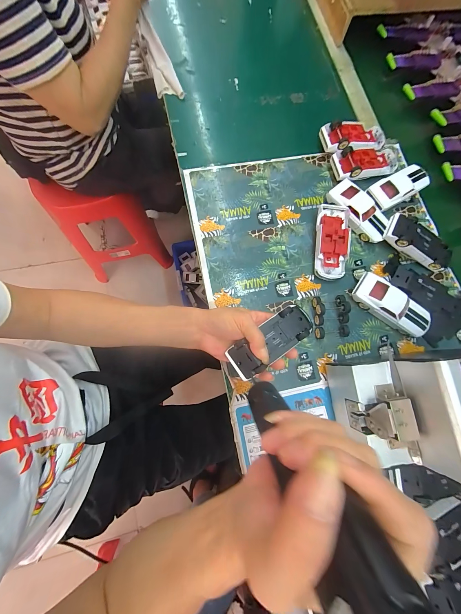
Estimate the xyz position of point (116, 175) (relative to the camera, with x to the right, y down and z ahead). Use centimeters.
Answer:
(-31.8, -36.7, 63.8)

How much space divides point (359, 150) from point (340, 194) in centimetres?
11.0

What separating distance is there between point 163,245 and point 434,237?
105.5 centimetres

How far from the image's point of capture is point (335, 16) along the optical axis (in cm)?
52.7

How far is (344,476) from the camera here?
0.113 meters

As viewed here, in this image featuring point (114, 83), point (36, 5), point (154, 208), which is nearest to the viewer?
point (36, 5)

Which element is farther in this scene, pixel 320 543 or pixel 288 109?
pixel 288 109

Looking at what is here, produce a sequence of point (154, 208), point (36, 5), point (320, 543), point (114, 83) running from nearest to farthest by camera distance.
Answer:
point (320, 543) < point (36, 5) < point (114, 83) < point (154, 208)

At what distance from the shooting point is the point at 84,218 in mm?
743

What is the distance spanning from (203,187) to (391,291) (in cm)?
37.8

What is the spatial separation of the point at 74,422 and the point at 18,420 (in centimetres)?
9.9

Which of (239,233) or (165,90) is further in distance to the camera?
(165,90)

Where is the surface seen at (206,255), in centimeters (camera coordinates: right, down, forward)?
(-4.2, -9.2, 40.4)

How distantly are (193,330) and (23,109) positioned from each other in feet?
1.885

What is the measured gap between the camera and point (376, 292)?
377 mm

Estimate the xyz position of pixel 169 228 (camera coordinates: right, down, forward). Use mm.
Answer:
(-303, -392, 1139)

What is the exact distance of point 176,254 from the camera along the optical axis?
1167 millimetres

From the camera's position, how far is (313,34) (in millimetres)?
550

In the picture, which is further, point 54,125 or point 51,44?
point 54,125

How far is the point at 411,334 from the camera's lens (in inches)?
14.91

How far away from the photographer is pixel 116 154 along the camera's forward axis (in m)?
0.610

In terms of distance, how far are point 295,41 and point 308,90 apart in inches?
7.91

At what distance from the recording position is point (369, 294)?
1.237 ft
